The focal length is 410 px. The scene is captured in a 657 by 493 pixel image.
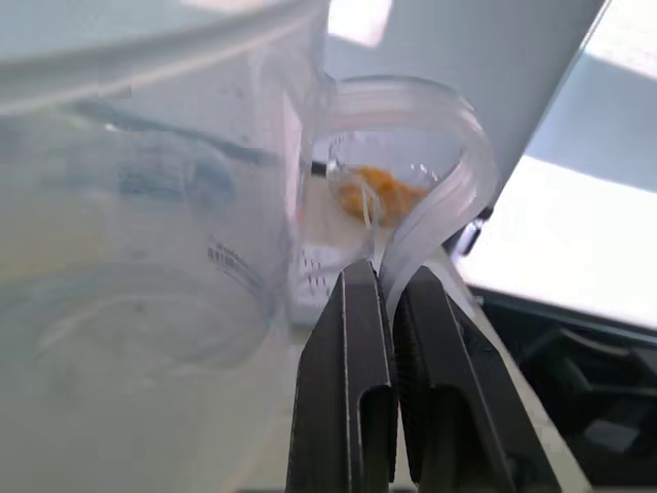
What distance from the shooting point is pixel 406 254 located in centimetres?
7.9

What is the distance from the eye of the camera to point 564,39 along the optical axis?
2.422 feet

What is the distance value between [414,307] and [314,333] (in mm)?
18

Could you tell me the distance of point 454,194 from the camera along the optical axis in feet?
0.262

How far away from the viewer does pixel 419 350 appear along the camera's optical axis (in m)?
0.064

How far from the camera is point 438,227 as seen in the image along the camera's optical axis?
8.0 centimetres

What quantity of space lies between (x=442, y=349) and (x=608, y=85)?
3.184ft

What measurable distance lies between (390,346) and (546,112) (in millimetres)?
896

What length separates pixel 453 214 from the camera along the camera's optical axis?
80 mm

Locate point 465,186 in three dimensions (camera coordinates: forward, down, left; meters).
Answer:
(0.079, -0.012, -0.028)

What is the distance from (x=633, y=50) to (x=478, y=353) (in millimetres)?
984

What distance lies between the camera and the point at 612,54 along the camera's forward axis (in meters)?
0.766

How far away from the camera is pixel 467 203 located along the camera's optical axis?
7.9 centimetres

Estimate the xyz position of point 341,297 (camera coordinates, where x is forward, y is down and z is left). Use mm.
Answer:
(75, 9, -3)

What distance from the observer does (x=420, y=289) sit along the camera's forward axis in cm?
7.5

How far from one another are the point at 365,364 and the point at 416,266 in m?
0.024

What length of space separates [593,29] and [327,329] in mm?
925

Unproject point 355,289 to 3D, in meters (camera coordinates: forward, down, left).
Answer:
(0.076, 0.008, -0.006)
